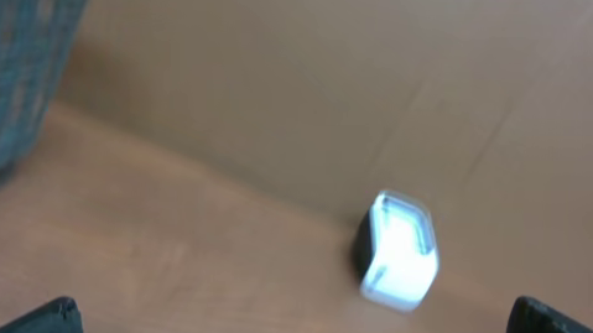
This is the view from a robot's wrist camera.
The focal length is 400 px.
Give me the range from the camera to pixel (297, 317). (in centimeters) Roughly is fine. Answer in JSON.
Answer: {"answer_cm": 41}
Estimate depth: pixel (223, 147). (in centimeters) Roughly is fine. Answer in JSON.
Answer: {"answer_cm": 64}
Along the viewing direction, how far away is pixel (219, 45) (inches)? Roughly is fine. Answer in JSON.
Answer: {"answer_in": 23}
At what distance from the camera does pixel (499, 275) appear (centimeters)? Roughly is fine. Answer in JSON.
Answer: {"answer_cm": 70}
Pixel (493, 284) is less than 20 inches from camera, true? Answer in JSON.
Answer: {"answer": false}
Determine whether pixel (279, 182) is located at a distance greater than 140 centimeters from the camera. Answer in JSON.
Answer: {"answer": false}
